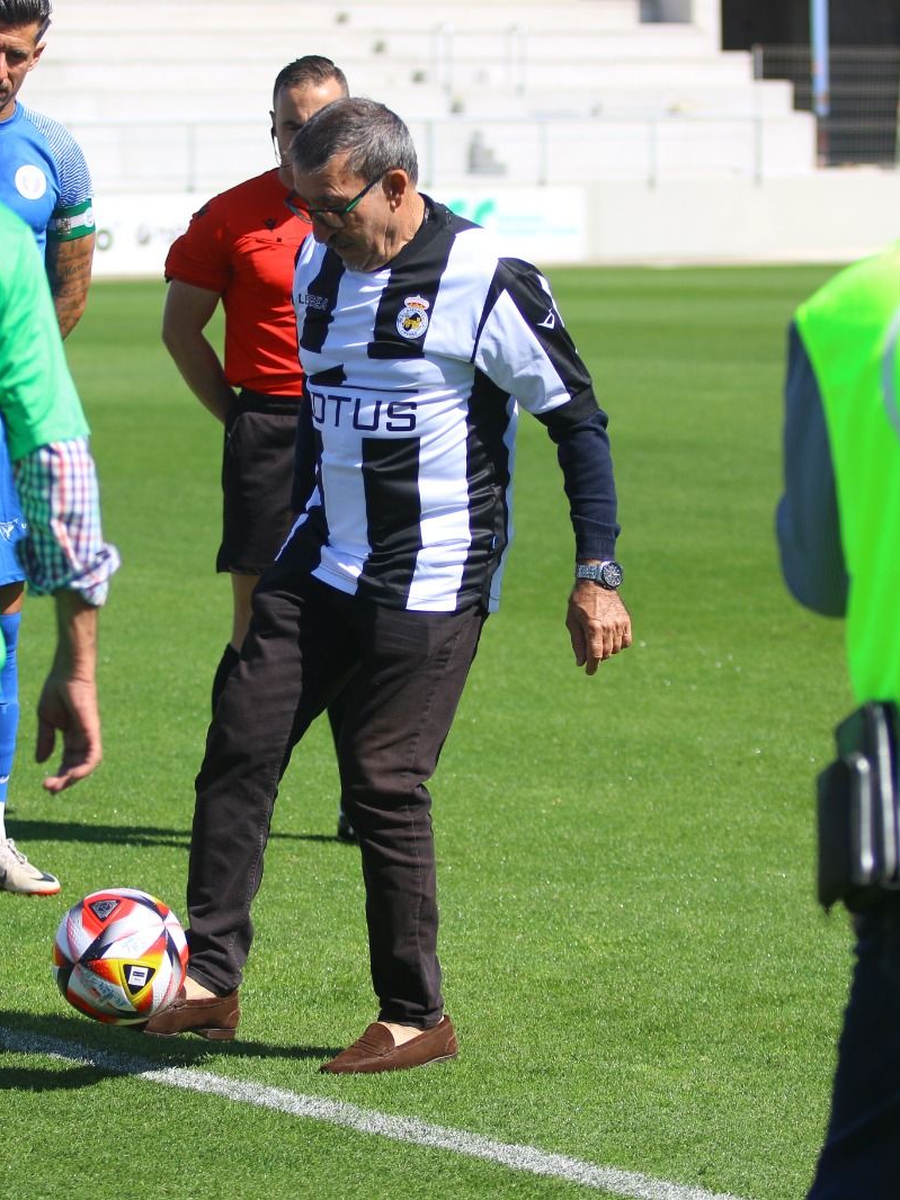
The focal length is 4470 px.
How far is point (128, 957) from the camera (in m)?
9.102
